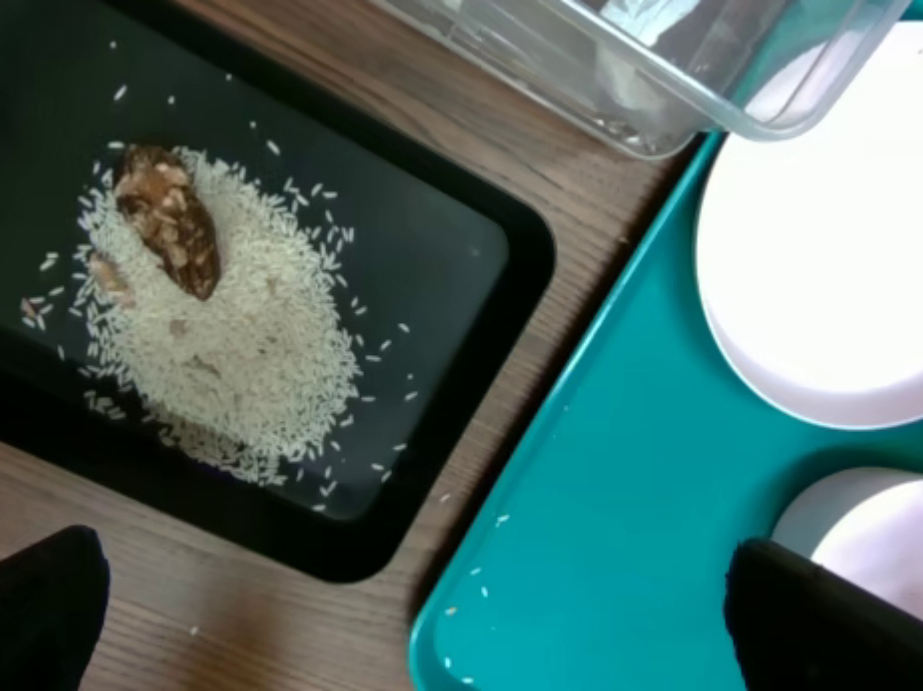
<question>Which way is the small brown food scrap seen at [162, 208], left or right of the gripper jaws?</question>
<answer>Left.</answer>
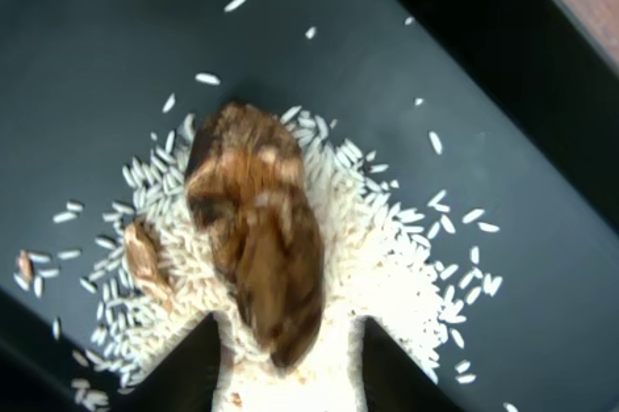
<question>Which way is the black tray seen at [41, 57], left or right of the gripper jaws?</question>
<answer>Left.</answer>
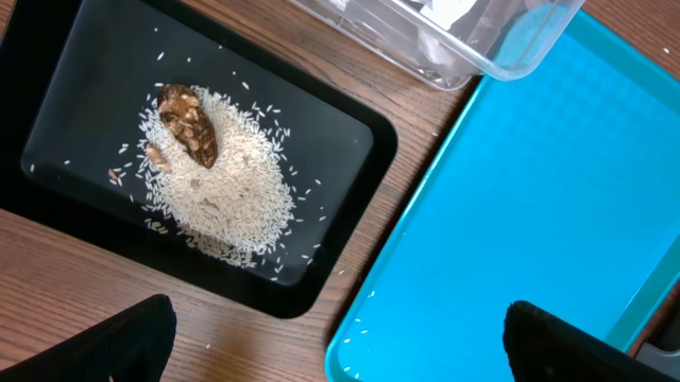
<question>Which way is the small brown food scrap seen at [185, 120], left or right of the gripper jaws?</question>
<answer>Left.</answer>
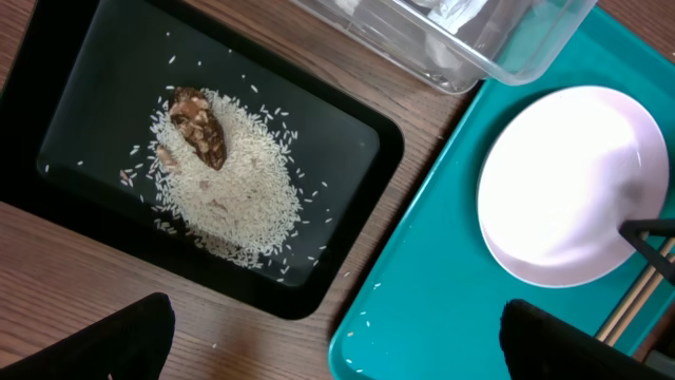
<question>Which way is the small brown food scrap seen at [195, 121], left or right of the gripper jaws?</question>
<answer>Left.</answer>
